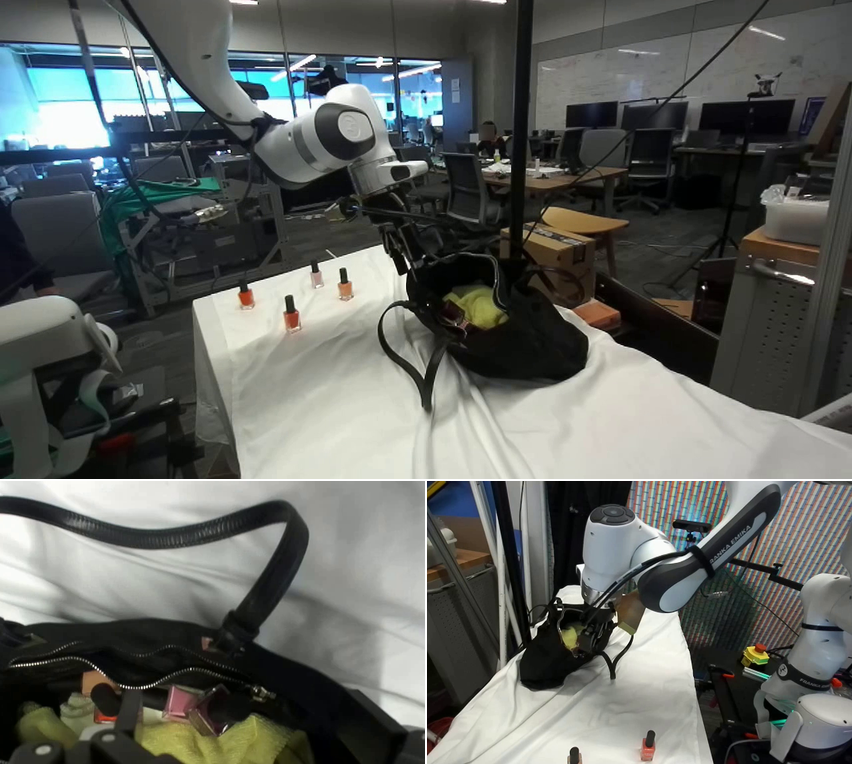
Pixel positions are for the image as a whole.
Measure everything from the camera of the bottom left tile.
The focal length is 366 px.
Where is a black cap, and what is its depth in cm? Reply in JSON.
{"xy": [106, 698], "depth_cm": 27.8}
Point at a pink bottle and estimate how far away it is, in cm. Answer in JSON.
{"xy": [180, 702], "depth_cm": 29.0}
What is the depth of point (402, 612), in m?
0.253
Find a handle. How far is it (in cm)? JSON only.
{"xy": [150, 536], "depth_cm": 27.5}
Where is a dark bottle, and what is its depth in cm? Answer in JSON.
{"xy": [212, 712], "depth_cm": 28.3}
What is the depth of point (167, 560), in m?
0.281
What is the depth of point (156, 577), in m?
0.291
